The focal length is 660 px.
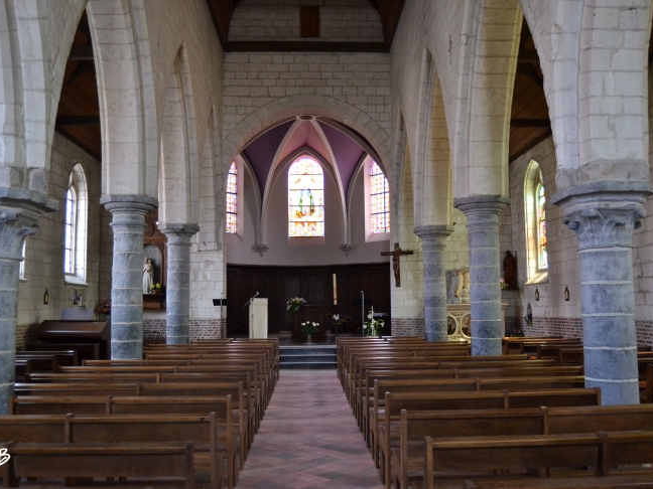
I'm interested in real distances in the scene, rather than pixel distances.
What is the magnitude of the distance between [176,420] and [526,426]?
7.47ft

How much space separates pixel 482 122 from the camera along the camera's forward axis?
976 cm

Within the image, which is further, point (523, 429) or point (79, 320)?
point (79, 320)

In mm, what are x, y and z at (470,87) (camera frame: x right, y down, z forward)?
(2111, -2319, 9732)

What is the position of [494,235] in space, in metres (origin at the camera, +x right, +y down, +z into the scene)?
(2.49, -0.13, 9.83)

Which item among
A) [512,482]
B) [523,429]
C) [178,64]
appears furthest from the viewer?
[178,64]

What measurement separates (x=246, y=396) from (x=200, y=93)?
337 inches

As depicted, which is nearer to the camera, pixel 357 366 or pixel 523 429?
pixel 523 429

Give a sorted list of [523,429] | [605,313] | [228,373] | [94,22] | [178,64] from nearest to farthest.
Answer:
[523,429]
[605,313]
[228,373]
[94,22]
[178,64]

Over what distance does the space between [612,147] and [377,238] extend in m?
18.5

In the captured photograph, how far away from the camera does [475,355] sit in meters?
9.20

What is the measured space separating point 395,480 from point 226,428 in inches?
60.1

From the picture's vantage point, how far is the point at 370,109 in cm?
1796

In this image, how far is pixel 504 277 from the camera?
64.2 ft

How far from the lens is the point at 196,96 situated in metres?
13.6

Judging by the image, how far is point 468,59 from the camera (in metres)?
9.71

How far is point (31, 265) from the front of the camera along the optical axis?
14554 mm

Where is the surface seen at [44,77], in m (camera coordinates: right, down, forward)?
(-2.61, -1.55, 6.12)

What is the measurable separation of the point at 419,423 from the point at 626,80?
3.81 metres

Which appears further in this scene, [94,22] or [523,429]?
[94,22]

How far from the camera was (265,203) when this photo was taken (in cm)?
2486

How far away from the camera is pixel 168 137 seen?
13.2 metres

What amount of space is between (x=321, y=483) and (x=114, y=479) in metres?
1.72
